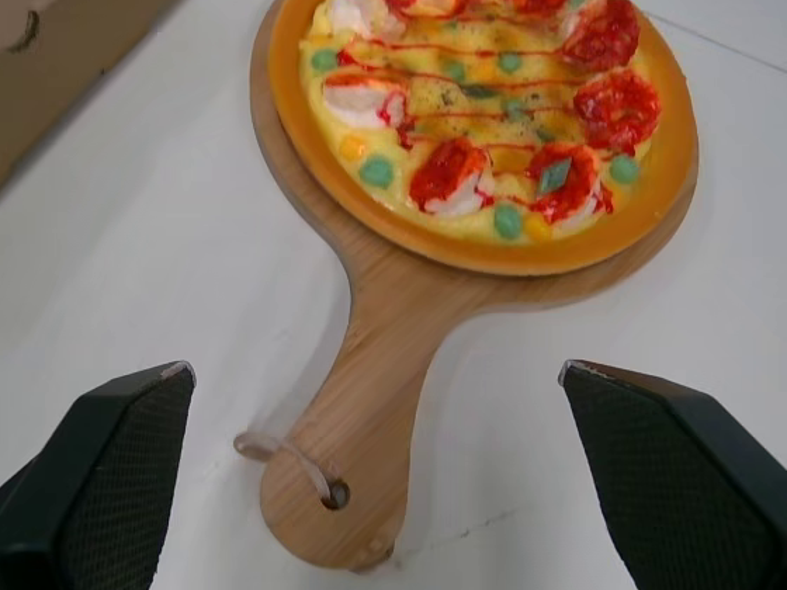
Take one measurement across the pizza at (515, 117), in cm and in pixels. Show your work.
Physical size: about 14.3 cm
Edges: (315, 117), (662, 117)
Apparent size = 662 - 315 = 347 px
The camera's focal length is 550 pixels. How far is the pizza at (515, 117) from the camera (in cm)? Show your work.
Depth = focal length * physical size / apparent size = 550 * 14.3 / 347 = 22.7 cm
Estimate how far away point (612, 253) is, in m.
0.210
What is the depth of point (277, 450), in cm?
18.2
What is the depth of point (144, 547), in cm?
7.6
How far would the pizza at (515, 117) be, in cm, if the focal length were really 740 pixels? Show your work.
Depth = focal length * physical size / apparent size = 740 * 14.3 / 347 = 30.5 cm
